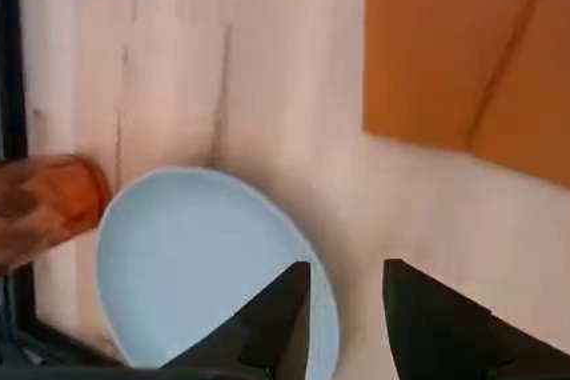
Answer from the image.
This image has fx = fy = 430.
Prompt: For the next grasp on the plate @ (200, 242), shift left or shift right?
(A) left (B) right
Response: A

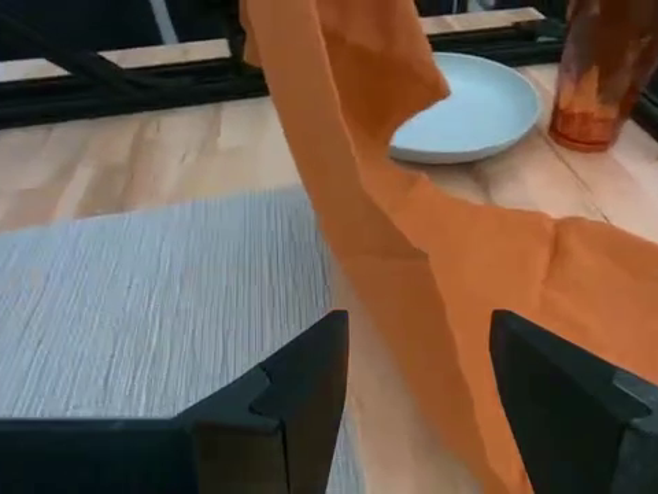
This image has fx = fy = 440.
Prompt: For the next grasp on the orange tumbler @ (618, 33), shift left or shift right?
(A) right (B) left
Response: A

